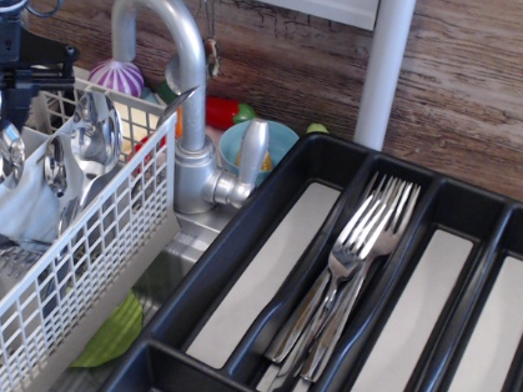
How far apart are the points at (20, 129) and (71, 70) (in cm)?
5.1
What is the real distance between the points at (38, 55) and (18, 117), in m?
0.04
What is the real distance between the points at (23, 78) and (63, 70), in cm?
2.6
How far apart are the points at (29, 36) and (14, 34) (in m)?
0.03
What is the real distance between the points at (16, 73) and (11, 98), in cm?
1.5
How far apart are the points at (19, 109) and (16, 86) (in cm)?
1.8
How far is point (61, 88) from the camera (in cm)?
48.0
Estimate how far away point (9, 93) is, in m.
0.47
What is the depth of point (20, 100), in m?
0.47
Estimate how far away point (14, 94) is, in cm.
46.3
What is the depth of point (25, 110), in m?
0.48
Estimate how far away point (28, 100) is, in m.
0.47
